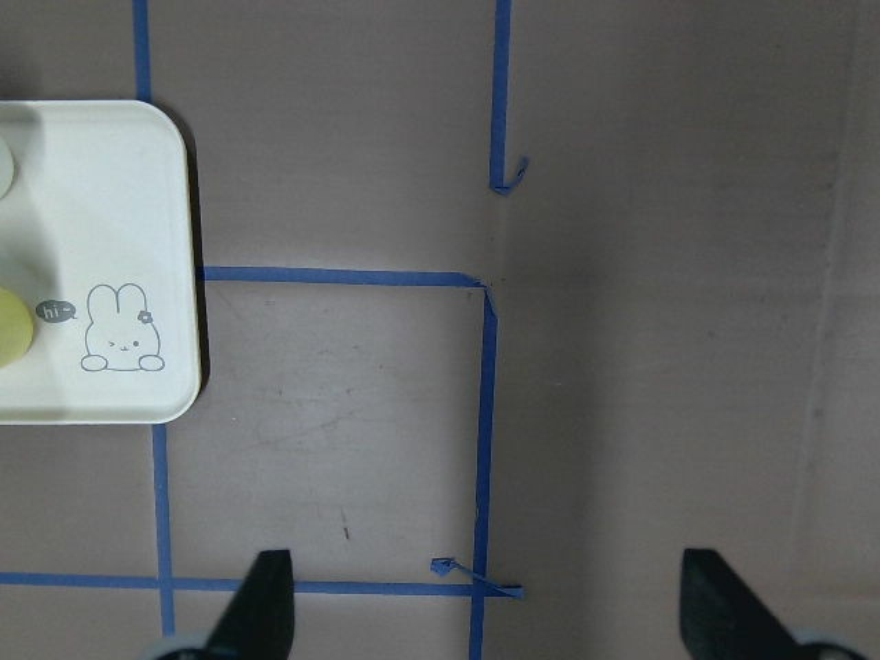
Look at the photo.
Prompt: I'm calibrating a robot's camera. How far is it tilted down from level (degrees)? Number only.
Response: 80

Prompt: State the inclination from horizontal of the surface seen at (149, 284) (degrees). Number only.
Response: 1

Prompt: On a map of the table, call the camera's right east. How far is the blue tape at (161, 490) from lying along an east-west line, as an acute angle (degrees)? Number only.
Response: 88

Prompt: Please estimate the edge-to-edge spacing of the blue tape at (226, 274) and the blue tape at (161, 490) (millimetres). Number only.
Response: 114

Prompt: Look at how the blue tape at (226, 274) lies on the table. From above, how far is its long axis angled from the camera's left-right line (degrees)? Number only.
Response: 2

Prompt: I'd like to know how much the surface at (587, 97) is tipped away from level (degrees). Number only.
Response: 0

